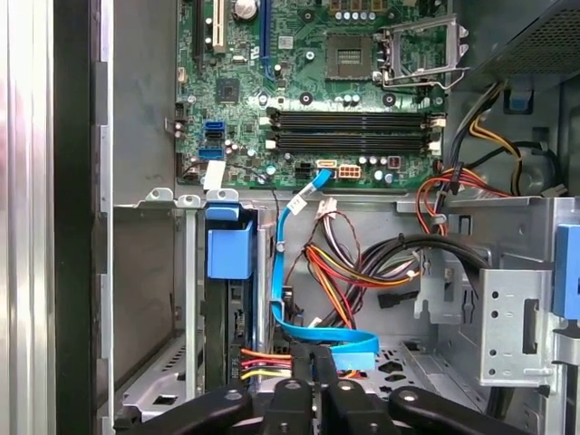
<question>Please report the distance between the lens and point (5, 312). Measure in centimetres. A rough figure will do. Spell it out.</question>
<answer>Thirty-six centimetres.</answer>
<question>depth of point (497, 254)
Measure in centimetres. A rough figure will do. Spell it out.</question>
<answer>Twenty-three centimetres.</answer>
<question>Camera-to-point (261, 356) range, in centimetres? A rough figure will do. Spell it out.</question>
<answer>Nineteen centimetres.</answer>
